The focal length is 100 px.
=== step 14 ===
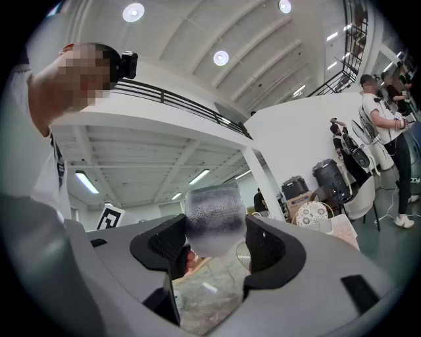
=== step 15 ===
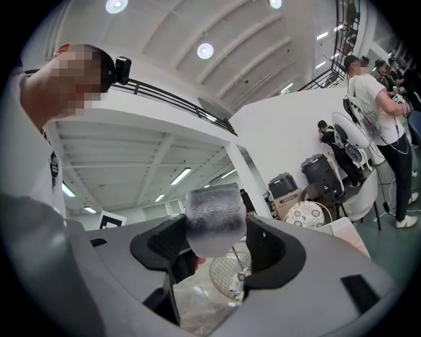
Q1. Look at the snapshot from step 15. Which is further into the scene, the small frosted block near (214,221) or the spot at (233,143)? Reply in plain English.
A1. The spot at (233,143) lies farther out.

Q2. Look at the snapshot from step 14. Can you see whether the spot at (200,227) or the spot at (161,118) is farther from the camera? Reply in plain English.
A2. The spot at (161,118).

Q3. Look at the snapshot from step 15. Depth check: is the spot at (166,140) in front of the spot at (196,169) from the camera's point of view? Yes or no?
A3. yes

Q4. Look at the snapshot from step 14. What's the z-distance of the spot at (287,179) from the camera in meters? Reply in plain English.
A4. It's about 2.43 m away.

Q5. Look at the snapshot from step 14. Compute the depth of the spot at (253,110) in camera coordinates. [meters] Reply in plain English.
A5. 5.55 m or so.

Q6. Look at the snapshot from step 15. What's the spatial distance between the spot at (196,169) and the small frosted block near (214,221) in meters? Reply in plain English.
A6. Around 3.59 m.

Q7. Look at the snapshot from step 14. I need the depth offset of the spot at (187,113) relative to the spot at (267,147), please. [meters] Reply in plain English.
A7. About -1.42 m.

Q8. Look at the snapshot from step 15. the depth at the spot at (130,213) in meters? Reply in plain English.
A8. Depth: 3.77 m.

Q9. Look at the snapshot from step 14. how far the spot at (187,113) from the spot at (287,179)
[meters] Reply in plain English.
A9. 2.96 m

